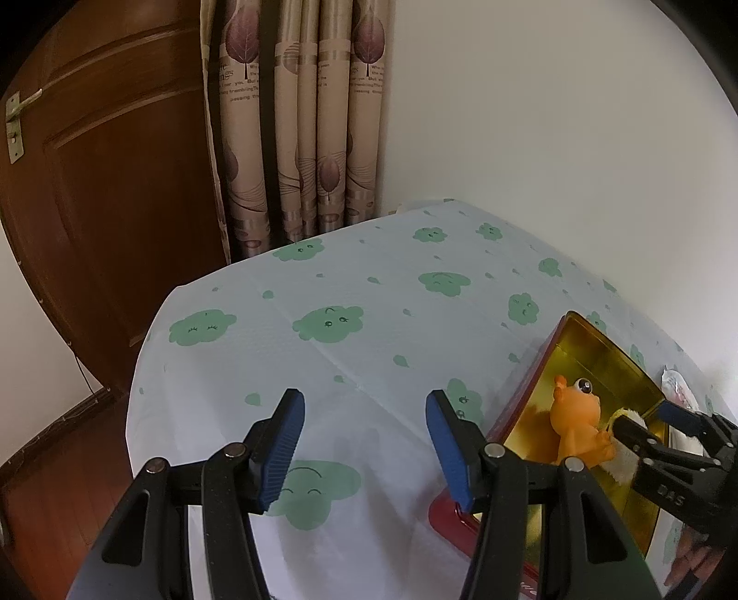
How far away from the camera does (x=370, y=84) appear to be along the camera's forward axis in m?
0.492

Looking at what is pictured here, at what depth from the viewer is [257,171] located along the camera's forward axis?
0.507 metres

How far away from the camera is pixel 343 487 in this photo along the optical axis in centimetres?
15.4

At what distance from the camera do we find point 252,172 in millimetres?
497

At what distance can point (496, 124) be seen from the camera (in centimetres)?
41.2

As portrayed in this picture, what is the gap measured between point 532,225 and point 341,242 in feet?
1.272

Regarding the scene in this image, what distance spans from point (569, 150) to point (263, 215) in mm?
643

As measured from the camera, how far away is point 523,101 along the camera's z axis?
344mm

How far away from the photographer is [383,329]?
0.845ft

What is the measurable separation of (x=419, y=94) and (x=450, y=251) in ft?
1.406

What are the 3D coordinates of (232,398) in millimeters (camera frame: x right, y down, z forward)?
(-97, 59, 188)

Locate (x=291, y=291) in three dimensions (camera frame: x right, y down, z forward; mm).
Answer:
(-73, -27, 280)

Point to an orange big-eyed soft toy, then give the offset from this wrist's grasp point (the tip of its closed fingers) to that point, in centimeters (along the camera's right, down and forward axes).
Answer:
[577, 425], offset (16.0, 4.5, 2.5)

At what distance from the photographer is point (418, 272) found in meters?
0.334

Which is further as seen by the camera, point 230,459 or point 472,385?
point 472,385

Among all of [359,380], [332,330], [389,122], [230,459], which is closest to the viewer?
[230,459]

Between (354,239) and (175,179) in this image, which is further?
(175,179)

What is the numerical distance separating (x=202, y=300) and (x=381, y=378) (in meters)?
0.197
